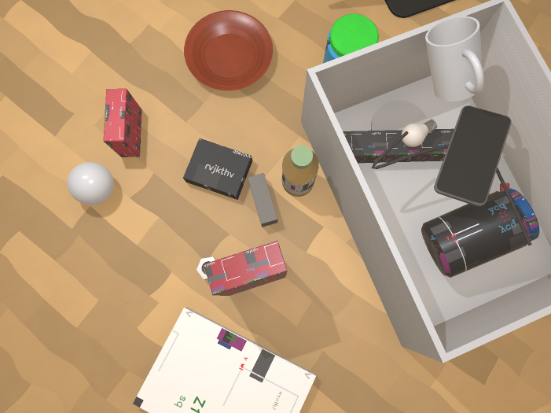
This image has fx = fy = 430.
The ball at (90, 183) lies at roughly 643mm from the camera.
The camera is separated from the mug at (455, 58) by 543mm.
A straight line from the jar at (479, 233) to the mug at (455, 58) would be 236mm long.
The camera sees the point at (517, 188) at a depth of 697mm.
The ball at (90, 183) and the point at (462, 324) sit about 576mm from each other.
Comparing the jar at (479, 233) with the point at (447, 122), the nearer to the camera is the jar at (479, 233).
